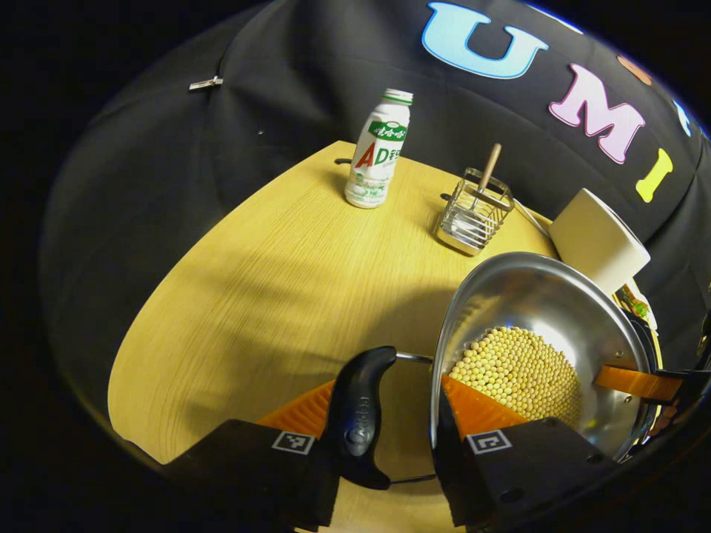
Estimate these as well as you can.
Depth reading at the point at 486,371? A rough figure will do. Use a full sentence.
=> The camera sees the point at 486,371 at a depth of 16 cm.
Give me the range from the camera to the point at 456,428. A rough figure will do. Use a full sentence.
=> The picture puts the point at 456,428 at a depth of 7 cm.
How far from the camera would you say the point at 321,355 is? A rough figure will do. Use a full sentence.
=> As far as I can tell, the point at 321,355 is 18 cm from the camera.
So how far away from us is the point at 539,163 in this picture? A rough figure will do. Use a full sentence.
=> From the viewpoint of this photo, the point at 539,163 is 47 cm away.
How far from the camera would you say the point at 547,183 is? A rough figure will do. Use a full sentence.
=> Relative to the camera, the point at 547,183 sits at a depth of 50 cm.
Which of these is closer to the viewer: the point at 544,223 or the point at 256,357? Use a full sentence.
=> Comparing how far the point at 544,223 and the point at 256,357 are from the camera, the nearer is the point at 256,357.
